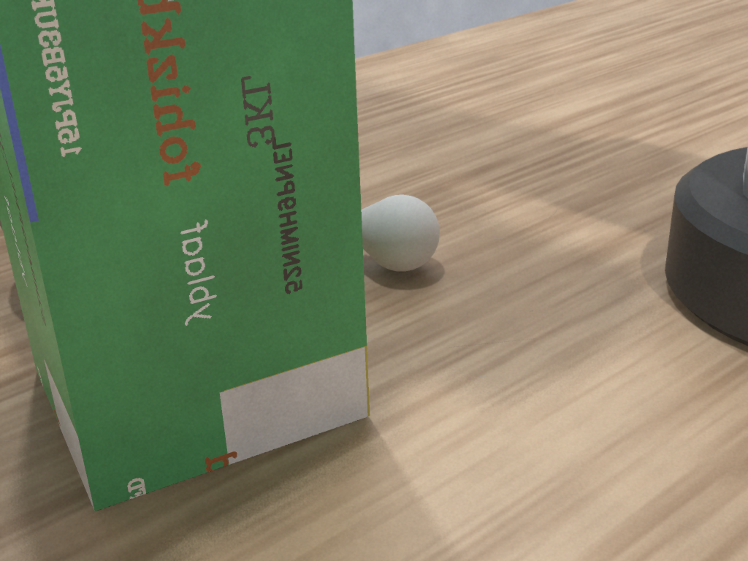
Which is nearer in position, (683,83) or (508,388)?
(508,388)

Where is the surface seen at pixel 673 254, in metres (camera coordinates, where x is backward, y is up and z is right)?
(-0.311, 0.008, 0.095)

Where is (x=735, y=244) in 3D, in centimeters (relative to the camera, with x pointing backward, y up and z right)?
(-28.0, 1.0, 10.3)

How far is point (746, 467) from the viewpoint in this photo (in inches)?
9.60

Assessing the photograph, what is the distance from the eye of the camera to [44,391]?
0.282m

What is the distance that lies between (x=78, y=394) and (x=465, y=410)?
10.4 centimetres

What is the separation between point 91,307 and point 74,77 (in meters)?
0.051

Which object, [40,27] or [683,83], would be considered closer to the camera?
[40,27]

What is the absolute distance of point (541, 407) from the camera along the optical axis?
26.8 cm

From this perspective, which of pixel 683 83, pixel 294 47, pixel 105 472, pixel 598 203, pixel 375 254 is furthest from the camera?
pixel 683 83

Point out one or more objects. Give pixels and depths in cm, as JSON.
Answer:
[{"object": "bulb", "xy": [399, 232], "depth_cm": 32.2}]

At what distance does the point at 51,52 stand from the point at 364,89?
13.35 inches

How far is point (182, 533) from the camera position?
229mm

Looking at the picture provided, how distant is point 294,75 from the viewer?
0.213 m

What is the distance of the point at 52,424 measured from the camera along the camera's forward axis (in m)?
0.268

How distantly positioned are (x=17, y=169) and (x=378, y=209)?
0.500ft

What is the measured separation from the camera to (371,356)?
0.293m

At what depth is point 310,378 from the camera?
0.822ft
